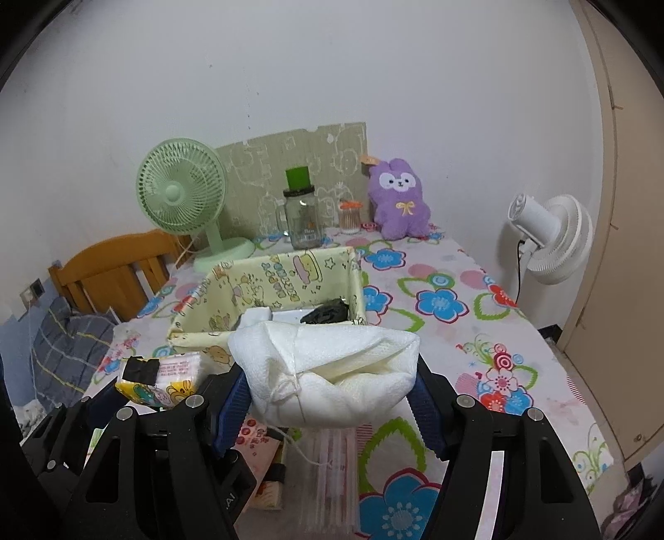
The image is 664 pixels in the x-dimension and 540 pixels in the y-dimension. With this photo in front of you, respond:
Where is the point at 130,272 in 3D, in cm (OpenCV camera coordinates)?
(-73.6, -4.5, 73.0)

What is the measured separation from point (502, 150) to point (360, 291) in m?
0.74

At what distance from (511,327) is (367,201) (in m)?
0.51

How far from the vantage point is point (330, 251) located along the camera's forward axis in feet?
1.08

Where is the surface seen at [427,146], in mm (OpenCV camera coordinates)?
(269, -382, 594)

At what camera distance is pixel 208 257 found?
23.46 inches

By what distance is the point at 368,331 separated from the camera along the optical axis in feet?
0.33

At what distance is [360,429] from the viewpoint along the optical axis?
214 millimetres

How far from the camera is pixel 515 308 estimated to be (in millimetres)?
314

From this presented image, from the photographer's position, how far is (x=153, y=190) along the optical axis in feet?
1.36

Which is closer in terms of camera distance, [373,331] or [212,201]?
[373,331]

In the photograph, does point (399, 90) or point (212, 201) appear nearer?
point (212, 201)

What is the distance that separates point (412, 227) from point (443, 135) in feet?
1.02

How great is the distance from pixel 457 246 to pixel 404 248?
123mm

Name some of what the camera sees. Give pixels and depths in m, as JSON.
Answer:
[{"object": "yellow cartoon fabric basket", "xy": [266, 274], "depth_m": 0.341}, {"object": "tissue pack", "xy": [160, 378], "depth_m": 0.114}, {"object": "white fan", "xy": [548, 241], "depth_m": 0.527}]

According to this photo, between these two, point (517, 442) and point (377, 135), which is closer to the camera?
point (517, 442)

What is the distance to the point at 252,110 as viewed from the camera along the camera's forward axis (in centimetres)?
53.5

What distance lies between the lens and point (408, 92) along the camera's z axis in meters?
0.52
